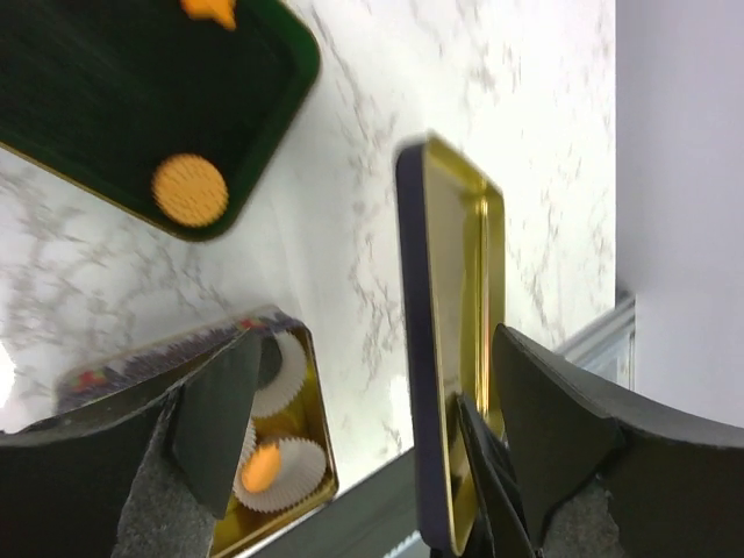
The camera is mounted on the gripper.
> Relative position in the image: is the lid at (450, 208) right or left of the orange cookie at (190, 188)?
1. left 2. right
2.
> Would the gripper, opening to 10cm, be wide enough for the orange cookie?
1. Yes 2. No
1.
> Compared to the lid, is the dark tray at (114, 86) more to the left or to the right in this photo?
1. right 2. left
2.
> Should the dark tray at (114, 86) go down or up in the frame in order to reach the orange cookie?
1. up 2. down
2.
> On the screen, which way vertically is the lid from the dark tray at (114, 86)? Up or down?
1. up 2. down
2.
